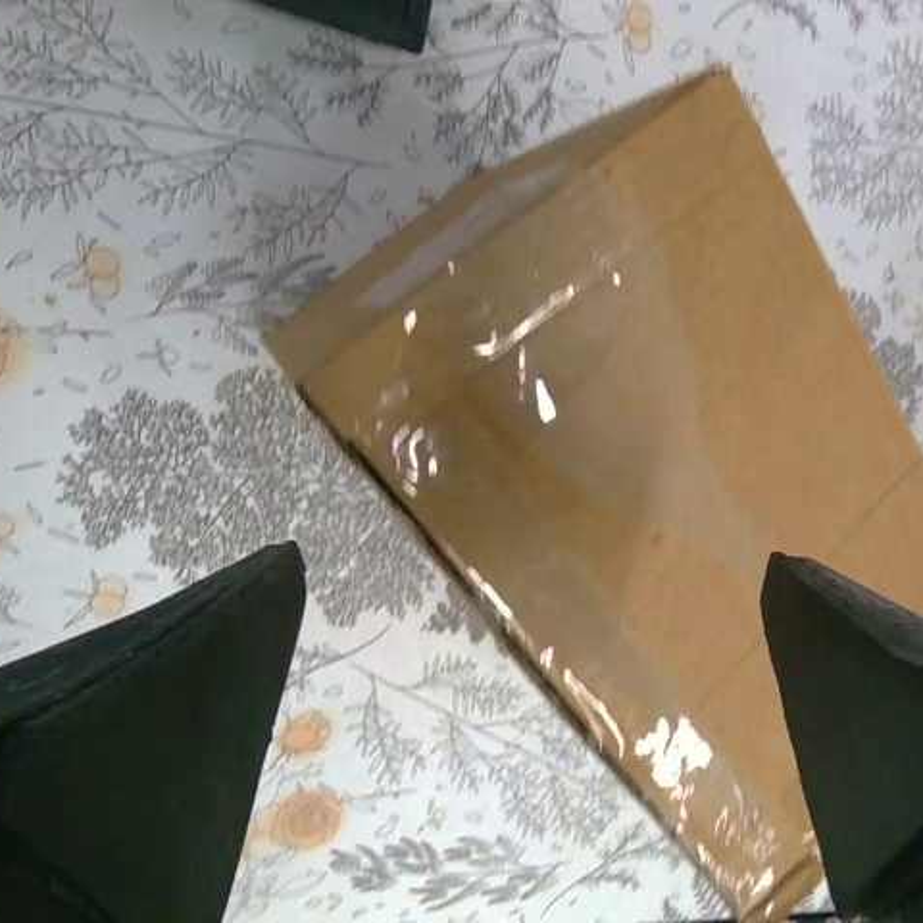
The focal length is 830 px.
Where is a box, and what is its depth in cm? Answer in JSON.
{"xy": [583, 364], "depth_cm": 17.2}
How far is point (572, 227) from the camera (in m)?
0.163
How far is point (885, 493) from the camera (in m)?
0.208
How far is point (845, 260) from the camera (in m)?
0.380
